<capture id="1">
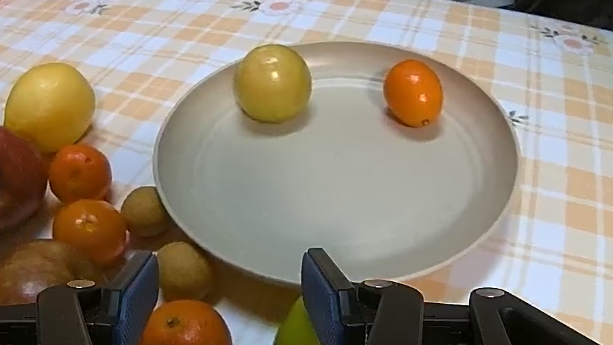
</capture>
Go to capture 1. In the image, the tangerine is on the left.
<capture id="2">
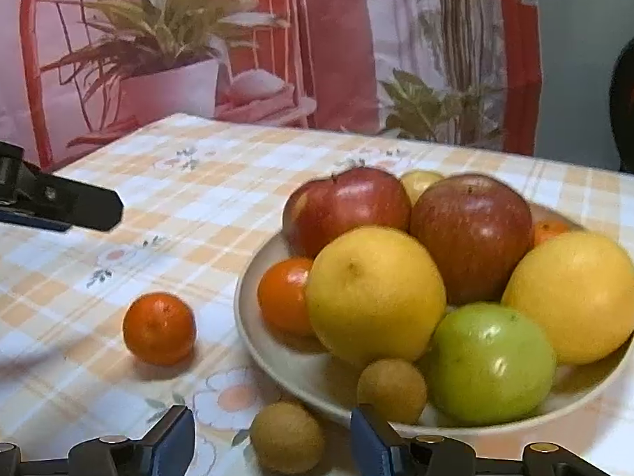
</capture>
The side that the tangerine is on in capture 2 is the left.
